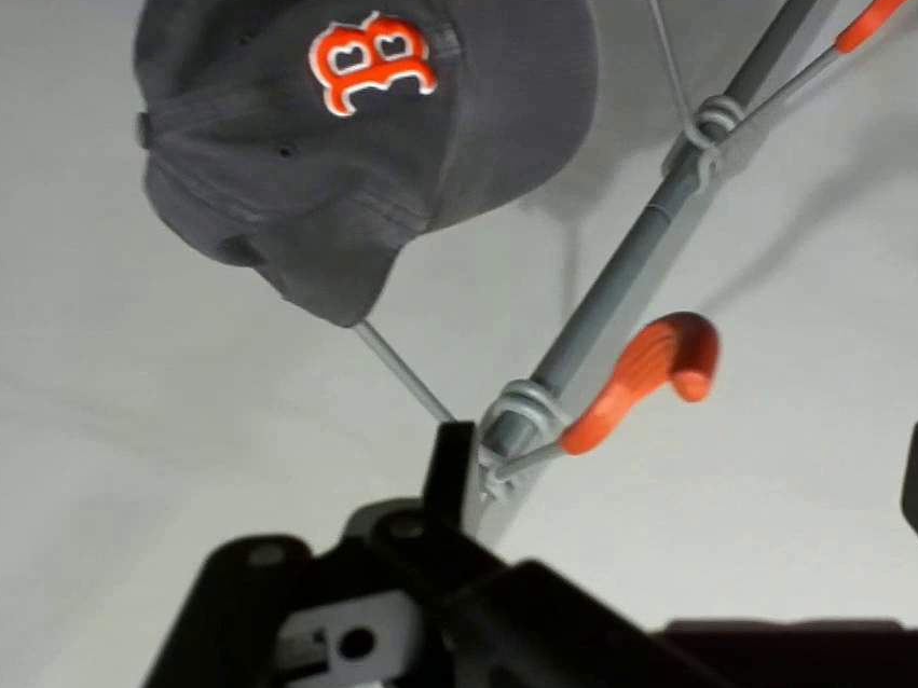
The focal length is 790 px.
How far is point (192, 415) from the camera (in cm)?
71.2
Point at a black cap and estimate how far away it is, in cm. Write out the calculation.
Pixel: (365, 114)
Edge pixels: (148, 159), (570, 159)
Size in the image = 570 - 148 = 422 px
Physical size: about 19.3 cm
Depth = focal length * physical size / size in the image = 790 * 19.3 / 422 = 36.1 cm
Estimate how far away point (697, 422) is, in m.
0.76
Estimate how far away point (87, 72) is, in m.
0.90
